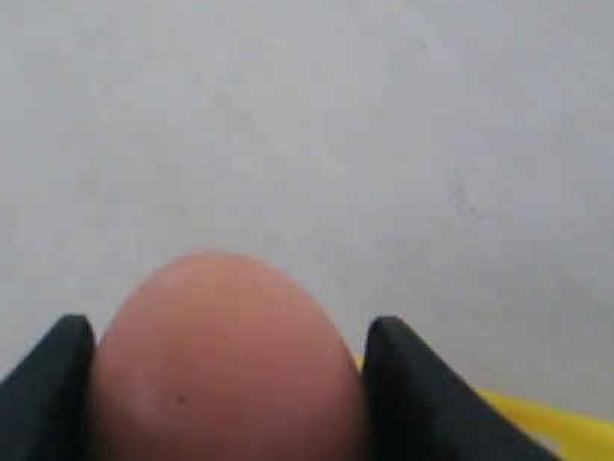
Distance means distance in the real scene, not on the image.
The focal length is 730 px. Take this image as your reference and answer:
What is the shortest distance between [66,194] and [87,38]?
0.370 ft

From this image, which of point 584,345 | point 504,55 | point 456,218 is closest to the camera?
point 584,345

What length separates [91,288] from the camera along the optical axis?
0.245 metres

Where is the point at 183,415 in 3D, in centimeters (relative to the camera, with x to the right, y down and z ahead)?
(-1.5, 2.2, 9.1)

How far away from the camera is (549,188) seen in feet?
0.794

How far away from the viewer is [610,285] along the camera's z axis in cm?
21.5

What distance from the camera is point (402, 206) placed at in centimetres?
24.7

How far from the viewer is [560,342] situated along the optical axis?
206mm

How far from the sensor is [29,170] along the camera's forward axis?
0.956 feet

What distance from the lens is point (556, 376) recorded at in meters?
0.200

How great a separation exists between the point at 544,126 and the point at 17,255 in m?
0.191

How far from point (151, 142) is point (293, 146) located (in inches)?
2.36

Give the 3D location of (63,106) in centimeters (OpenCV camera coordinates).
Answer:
(-10.8, -5.5, 31.8)

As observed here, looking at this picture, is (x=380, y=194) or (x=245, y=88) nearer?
(x=380, y=194)

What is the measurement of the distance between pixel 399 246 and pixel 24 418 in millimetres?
163

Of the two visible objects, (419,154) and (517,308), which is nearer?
(517,308)

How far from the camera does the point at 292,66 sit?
30.9 cm

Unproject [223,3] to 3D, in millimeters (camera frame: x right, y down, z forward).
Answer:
(-41, -111, 352)

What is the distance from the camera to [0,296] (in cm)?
24.9

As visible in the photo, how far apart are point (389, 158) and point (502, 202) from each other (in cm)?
4.2

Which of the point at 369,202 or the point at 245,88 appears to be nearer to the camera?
the point at 369,202

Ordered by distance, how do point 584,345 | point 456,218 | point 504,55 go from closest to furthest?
point 584,345, point 456,218, point 504,55

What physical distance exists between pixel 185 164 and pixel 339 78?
2.86 inches
